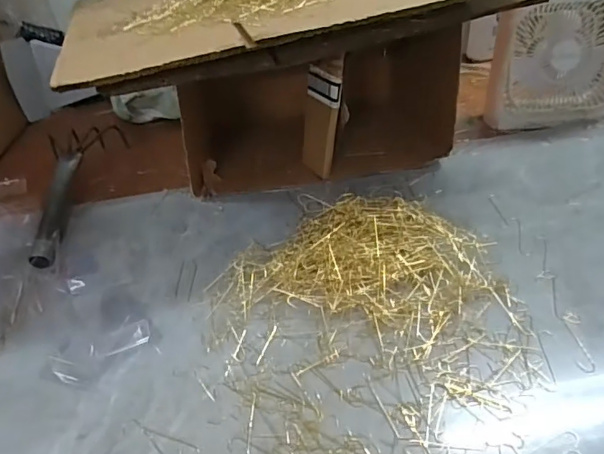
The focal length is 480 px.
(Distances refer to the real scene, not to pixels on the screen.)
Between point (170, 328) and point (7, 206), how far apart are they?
0.318m

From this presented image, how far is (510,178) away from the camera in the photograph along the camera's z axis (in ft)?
2.085

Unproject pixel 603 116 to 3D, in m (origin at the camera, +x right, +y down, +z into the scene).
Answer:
(0.470, -0.172, 0.752)

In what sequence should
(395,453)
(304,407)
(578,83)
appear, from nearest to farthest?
(395,453) → (304,407) → (578,83)

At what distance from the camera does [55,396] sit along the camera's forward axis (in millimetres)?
439

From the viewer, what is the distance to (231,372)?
439 mm

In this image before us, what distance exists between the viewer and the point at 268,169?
70.5 cm

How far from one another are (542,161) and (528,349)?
32.8 cm

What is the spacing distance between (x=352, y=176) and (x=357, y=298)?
252 millimetres

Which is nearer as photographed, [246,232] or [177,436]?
[177,436]

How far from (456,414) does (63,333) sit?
38.5 cm

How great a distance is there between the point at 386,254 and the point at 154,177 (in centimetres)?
44.3

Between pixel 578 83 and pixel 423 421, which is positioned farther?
pixel 578 83

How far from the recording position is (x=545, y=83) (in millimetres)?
739

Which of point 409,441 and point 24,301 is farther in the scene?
point 24,301

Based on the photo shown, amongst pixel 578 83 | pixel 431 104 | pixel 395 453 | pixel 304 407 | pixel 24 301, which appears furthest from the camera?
pixel 578 83

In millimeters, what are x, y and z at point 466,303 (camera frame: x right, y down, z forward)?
(160, 74, 469)

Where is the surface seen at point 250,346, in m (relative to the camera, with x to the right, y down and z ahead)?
(-0.049, 0.113, 0.459)

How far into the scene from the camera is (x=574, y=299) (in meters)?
0.472

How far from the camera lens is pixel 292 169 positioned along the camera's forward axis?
70.1cm

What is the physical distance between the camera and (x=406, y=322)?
46.0cm

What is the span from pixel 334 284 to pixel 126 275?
0.794 feet

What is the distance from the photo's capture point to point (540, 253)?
0.525m
